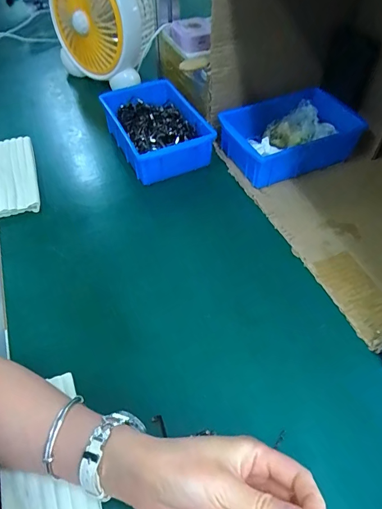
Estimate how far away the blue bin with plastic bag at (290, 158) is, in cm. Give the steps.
Edges: (226, 156), (362, 117)
Real size ≈ 23.1 cm
Size in the image = √((362 − 226)² + (156 − 117)²) = 141 px
Focal length ≈ 380 px
Distance from the camera = focal length × real size / size in the image = 380 × 23.1 / 141 = 62.3 cm
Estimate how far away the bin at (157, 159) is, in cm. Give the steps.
Edges: (146, 81), (177, 175)
Real size ≈ 16.8 cm
Size in the image = √((177 − 146)² + (175 − 81)²) = 99 px
Distance from the camera = focal length × real size / size in the image = 380 × 16.8 / 99 = 64.5 cm
